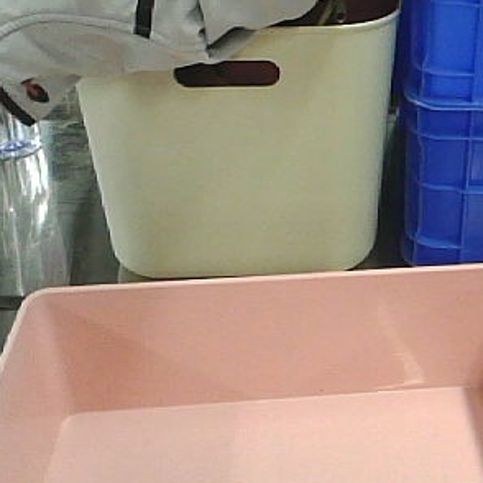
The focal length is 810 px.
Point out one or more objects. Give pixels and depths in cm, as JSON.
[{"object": "pink plastic bin", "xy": [442, 386], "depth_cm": 57.4}, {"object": "clear water bottle", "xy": [9, 135], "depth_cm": 86.7}, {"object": "cream plastic basket", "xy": [266, 155], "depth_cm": 62.6}]
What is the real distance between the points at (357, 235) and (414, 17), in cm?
18.8
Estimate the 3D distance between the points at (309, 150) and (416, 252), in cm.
14.5
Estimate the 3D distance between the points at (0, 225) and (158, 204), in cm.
22.8
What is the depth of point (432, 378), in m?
0.572
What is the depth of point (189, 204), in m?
0.640
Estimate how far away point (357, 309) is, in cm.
54.3
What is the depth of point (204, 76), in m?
0.606
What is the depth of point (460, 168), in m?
0.646
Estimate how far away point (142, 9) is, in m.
0.475
